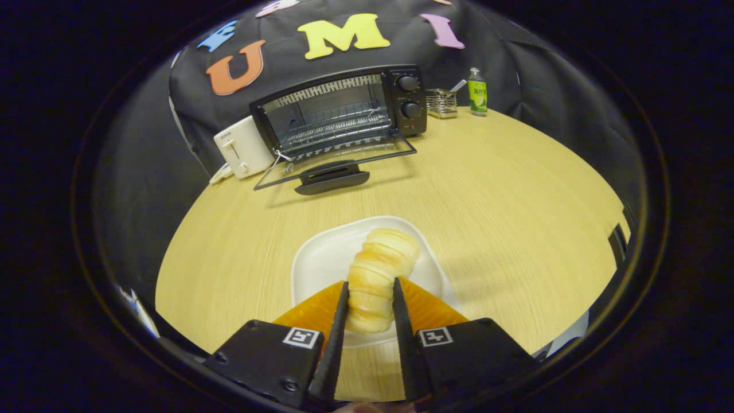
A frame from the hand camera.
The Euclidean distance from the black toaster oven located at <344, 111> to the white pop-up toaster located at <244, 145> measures 12 inches.
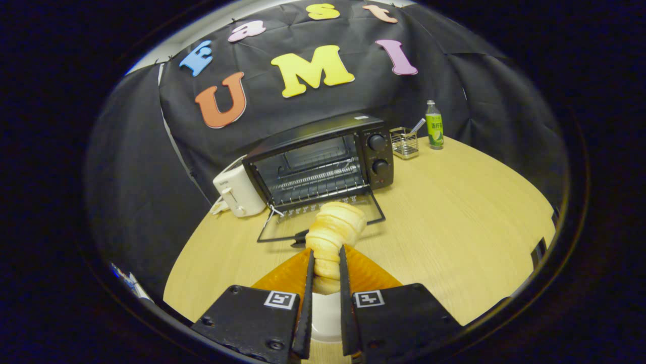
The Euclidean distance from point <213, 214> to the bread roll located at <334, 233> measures 24 inches.
